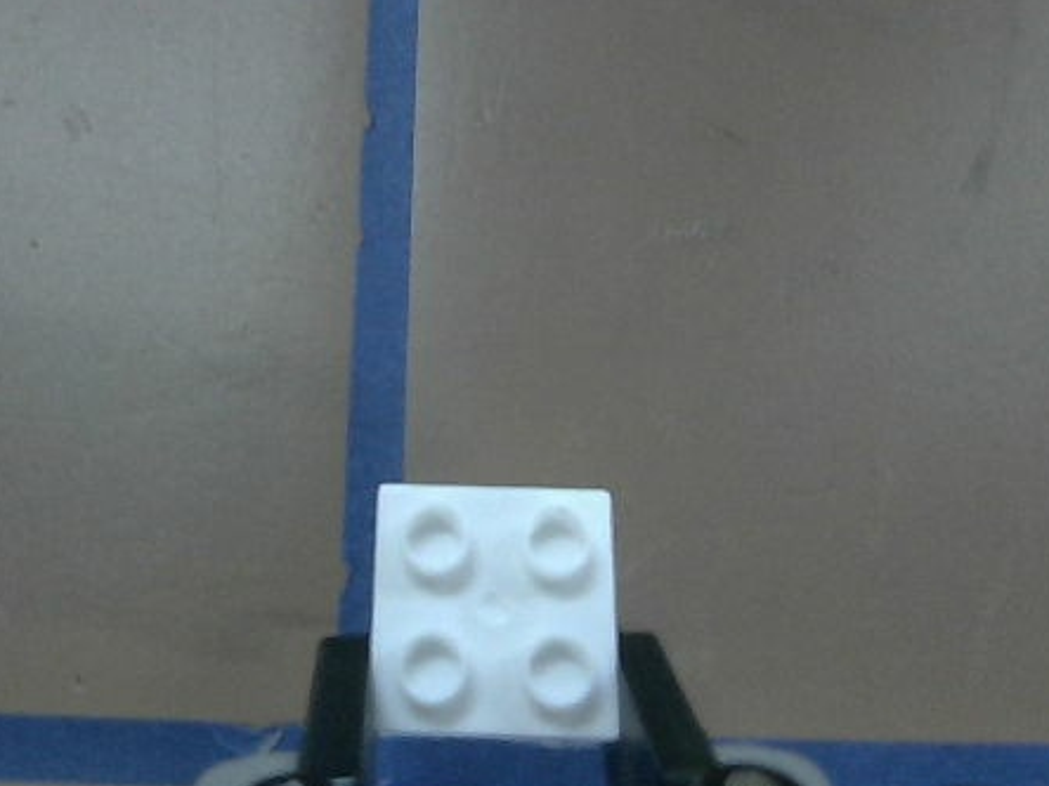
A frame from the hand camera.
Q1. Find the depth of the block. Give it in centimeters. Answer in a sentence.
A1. It's 14.0 cm away.

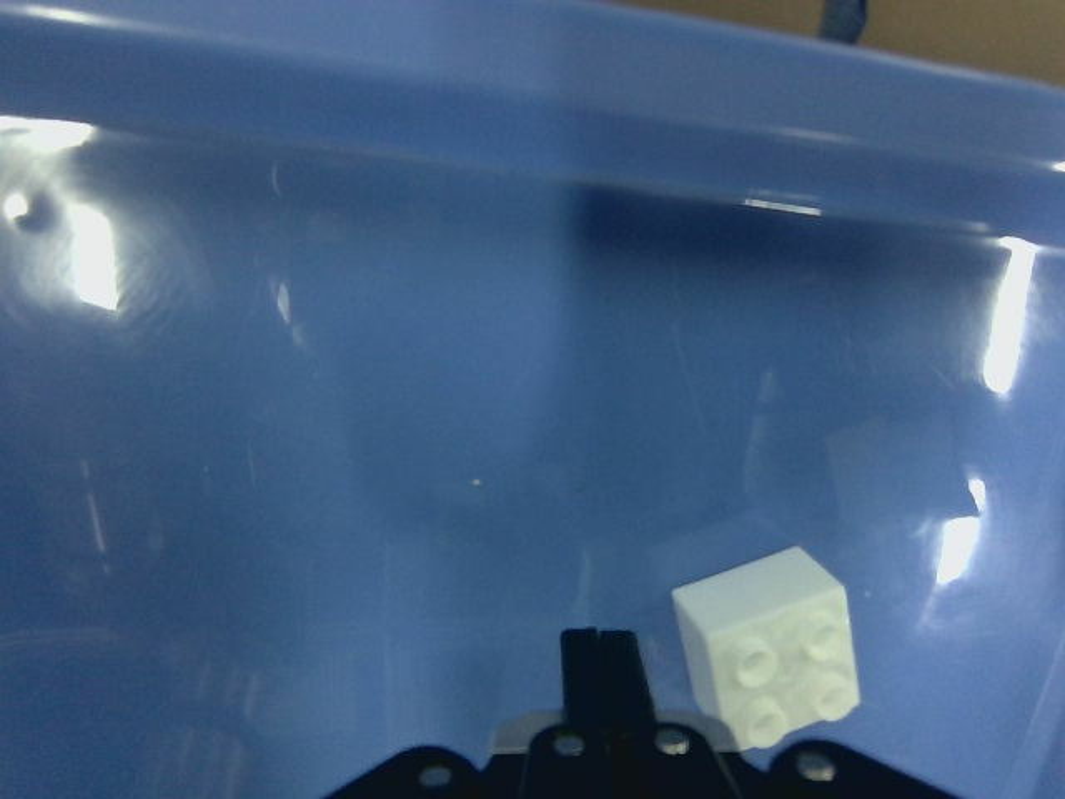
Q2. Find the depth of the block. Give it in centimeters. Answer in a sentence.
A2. It's 16.1 cm away.

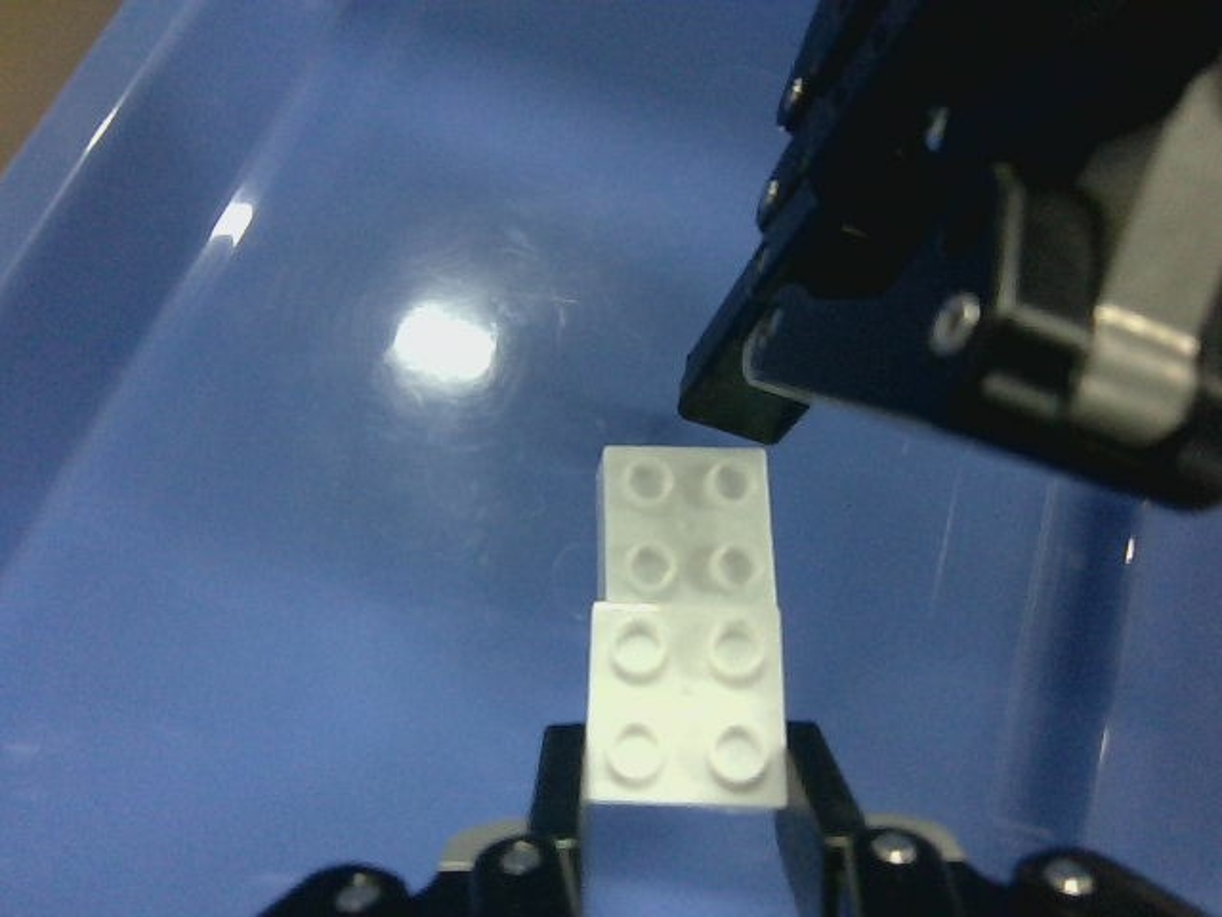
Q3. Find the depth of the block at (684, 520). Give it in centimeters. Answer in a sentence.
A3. It's 16.1 cm away.

